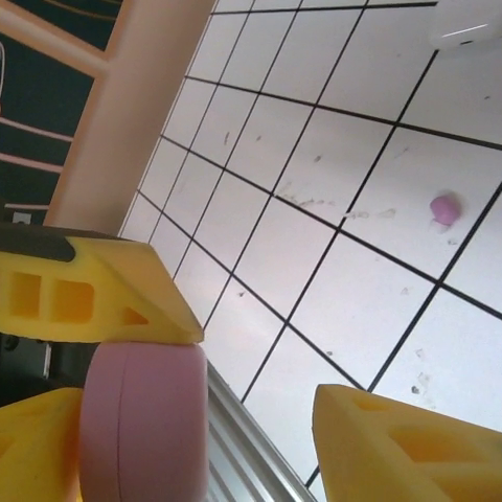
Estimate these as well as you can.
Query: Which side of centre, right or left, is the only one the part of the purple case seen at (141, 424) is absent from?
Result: right
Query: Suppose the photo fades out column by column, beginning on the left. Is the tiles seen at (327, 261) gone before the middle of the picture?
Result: no
